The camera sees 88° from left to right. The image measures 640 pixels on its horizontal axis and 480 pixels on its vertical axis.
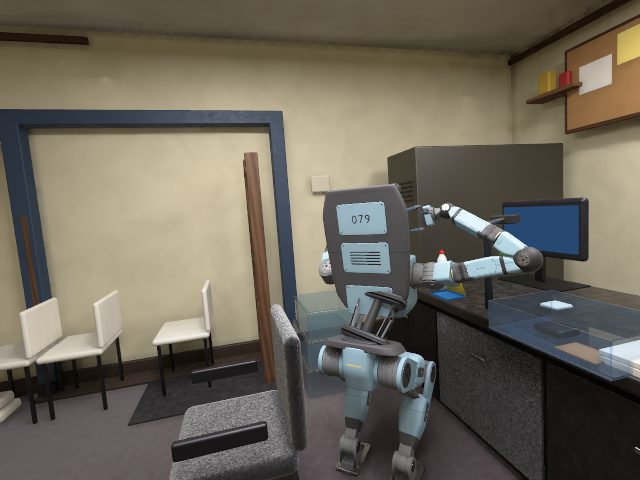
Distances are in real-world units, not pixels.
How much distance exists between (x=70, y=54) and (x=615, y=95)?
449.1cm

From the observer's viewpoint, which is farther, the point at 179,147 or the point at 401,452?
the point at 179,147

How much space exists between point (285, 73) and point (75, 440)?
131.35 inches

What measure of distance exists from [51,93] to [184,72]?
1066 mm

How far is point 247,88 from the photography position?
10.170 feet

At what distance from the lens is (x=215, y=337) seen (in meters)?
3.183

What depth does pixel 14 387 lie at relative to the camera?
9.004 ft

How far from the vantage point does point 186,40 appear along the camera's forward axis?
2.940m

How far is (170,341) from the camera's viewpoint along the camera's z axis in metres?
2.523

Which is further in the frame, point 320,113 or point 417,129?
point 417,129

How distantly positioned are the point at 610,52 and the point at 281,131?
2.810m

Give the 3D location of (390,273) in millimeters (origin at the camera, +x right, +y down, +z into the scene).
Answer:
(335, 159, 1563)

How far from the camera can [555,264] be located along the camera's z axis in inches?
127.38

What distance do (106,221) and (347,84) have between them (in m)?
2.612

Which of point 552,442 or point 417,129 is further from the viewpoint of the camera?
point 417,129

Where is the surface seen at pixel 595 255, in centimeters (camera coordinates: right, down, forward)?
(260.8, 14.7, 311.8)

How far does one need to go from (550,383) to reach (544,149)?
8.400 feet

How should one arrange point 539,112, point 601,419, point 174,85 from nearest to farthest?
point 601,419 → point 174,85 → point 539,112

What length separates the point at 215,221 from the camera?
10.200 ft

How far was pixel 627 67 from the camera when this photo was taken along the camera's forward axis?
8.502 feet

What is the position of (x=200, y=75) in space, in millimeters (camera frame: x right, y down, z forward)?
(-1084, -1493, 2989)

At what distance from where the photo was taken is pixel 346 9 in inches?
106.77

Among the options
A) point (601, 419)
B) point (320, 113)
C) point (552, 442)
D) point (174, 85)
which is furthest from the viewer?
point (320, 113)
